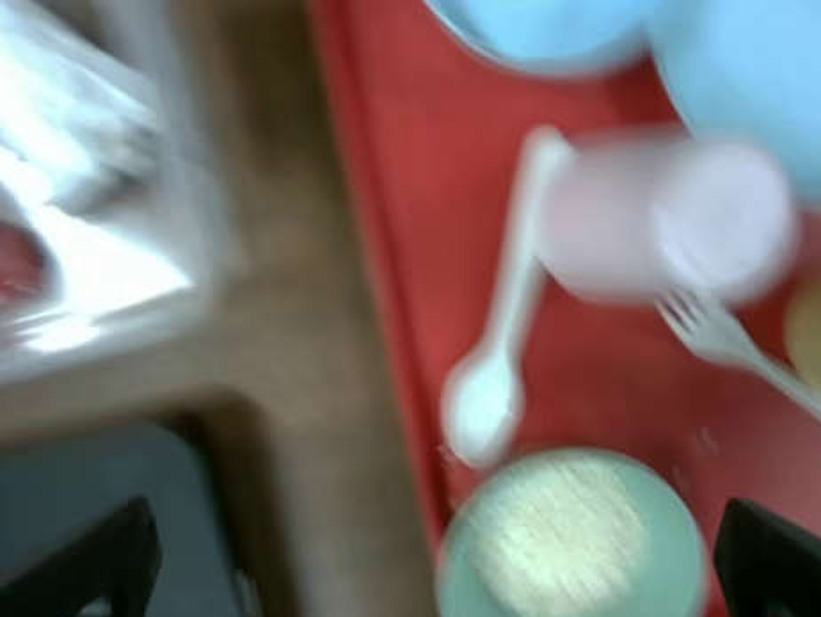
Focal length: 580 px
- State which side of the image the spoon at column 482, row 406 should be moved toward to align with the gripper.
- Left.
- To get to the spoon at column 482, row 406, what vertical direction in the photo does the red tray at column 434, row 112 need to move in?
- Down.
